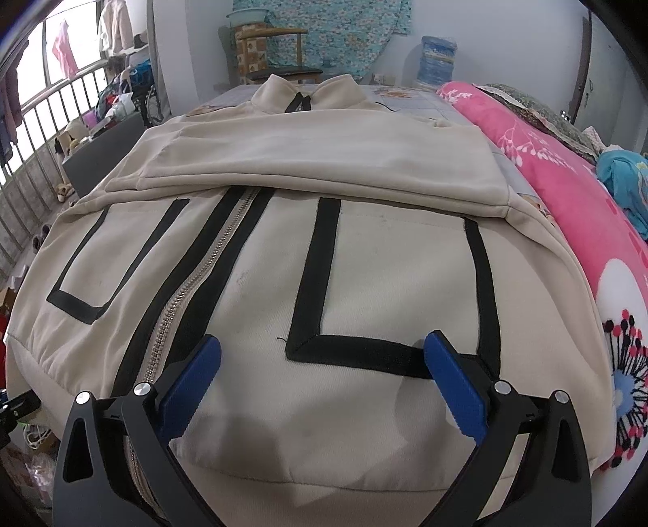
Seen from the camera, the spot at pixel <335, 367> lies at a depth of 105 mm.
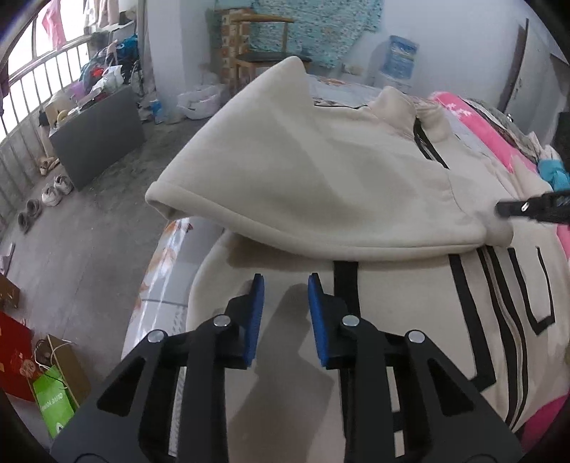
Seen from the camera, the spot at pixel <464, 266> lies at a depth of 144 mm.
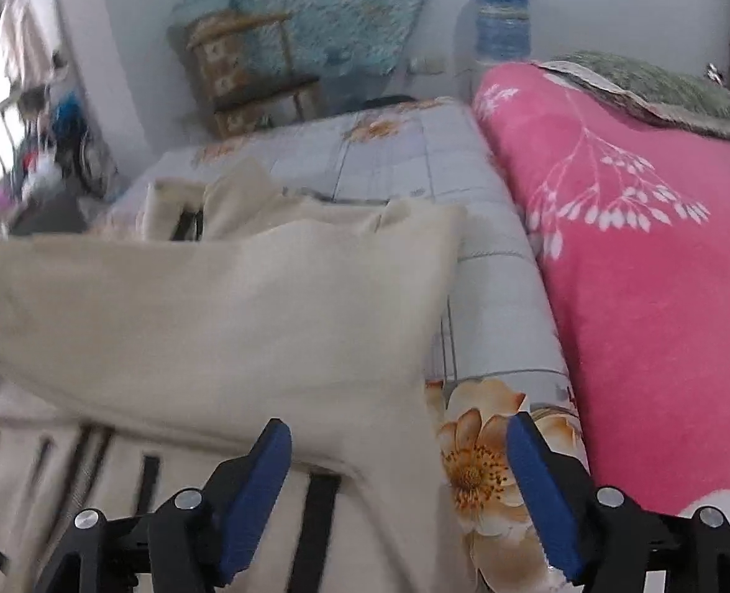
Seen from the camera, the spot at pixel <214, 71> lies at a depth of 1516 mm.
